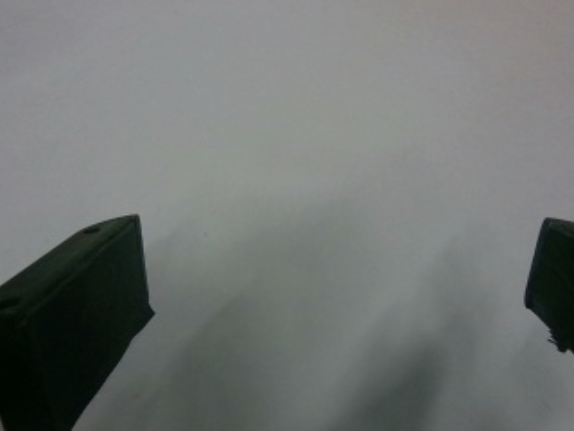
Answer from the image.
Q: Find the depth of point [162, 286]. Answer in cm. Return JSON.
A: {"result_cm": 12.3}
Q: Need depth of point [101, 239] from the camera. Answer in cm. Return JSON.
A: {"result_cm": 7.6}
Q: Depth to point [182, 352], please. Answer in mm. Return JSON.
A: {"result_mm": 113}
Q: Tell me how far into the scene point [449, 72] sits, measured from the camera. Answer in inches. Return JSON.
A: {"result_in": 7.5}
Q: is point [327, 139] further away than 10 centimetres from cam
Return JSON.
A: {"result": true}
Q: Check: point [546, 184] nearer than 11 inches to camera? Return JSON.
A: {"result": true}
